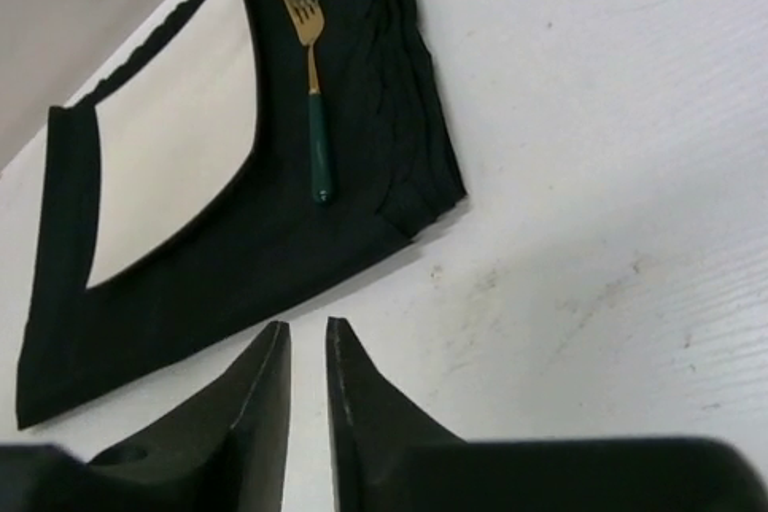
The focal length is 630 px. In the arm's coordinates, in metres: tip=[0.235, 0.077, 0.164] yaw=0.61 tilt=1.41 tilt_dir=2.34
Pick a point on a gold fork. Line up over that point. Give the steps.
Gold fork: at (304, 8)
Going straight down, the gripper lands at: (576, 424)
Error right in the picture: about -0.131 m
Error up in the picture: about 0.307 m
Picture right, in the arm's axes = (cos(yaw), sin(yaw)) = (cos(0.61), sin(0.61)) = (0.820, 0.573)
Picture up, in the arm's axes = (-sin(yaw), cos(yaw)) = (-0.573, 0.820)
Move = error right * picture right + error up * picture up = -0.131 * (0.820, 0.573) + 0.307 * (-0.573, 0.820) = (-0.283, 0.177) m
New position = tip + move = (0.235, 0.077) + (-0.283, 0.177) = (-0.048, 0.254) m
Distance to move = sqrt((-0.283)^2 + 0.177^2) = 0.334 m
Lined up before the move (within 0.02 m)? 0.334 >= 0.02, so no
